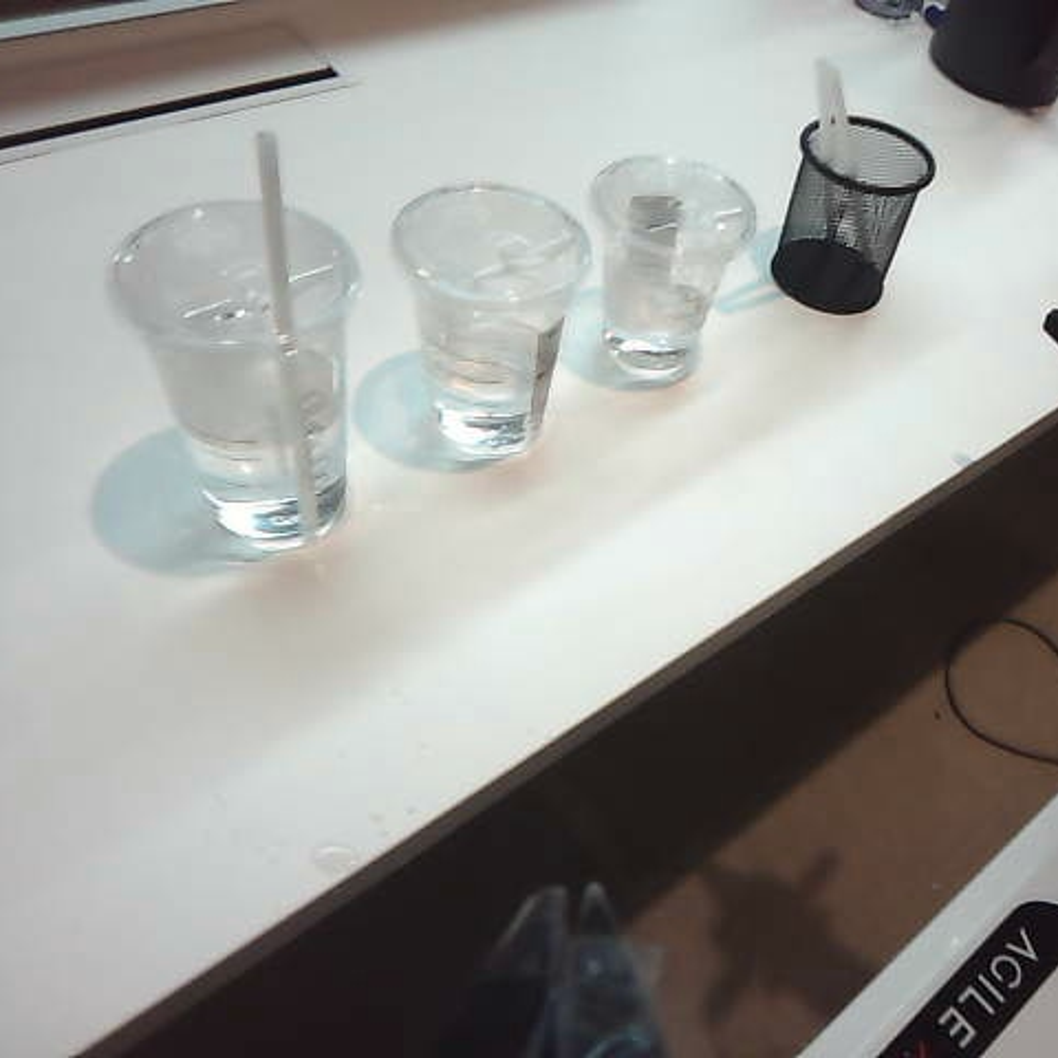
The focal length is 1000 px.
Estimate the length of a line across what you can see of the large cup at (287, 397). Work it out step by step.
Real size ≈ 16.1 cm
Opposite edges: (204, 204), (338, 513)
Size in pixels = sqrt((338 - 204)^2 + (513 - 204)^2) = 337 px
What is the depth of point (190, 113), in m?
0.733
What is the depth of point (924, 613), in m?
1.446
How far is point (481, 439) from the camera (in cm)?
55.8
